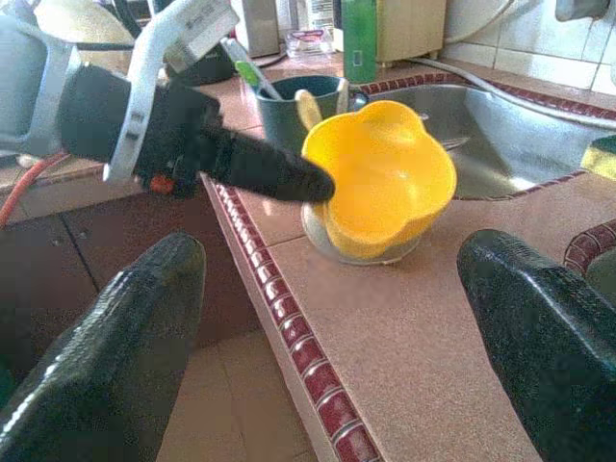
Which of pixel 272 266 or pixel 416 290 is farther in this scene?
pixel 272 266

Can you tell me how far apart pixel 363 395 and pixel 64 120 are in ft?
0.644

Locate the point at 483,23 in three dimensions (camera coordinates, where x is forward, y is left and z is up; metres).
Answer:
(0.695, -0.320, 0.366)

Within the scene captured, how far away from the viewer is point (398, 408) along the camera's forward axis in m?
0.182

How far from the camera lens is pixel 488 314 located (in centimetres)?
8.7

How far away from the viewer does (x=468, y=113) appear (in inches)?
26.73

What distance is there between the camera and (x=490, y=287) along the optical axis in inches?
3.34

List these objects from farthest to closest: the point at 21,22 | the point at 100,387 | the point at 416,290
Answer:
the point at 416,290, the point at 21,22, the point at 100,387

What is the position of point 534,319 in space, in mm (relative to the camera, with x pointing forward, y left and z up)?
(70, -42, -17)

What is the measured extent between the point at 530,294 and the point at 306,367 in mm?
155

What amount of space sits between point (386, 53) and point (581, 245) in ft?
1.853

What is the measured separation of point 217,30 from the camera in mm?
214

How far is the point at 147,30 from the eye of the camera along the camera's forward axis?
199 mm

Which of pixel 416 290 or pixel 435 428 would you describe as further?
pixel 416 290

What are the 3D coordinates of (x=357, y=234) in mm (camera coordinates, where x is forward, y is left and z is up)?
(251, -33, -5)

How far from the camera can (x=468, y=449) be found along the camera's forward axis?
0.165 metres

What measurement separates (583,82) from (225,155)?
0.600m

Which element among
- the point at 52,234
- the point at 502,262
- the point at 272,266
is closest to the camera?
the point at 502,262

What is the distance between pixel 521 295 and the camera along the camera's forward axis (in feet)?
0.242

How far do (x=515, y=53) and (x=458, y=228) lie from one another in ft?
1.732

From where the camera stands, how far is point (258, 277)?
10.77 inches

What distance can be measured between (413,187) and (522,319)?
0.219 meters

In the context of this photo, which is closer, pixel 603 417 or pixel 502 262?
pixel 603 417
